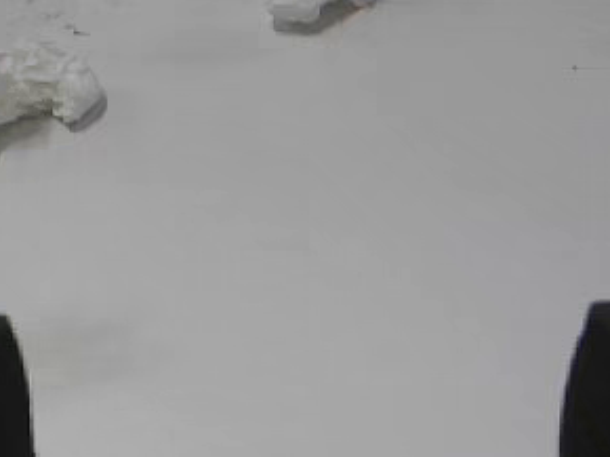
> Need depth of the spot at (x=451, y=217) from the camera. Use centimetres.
37.3 centimetres
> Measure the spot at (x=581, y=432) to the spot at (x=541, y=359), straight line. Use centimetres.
22.7 centimetres
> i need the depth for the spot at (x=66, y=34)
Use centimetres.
43.1 centimetres
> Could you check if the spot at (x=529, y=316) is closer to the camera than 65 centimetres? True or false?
True
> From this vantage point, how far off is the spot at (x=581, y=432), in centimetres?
11.6 centimetres
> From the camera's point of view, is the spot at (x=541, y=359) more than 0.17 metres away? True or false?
True
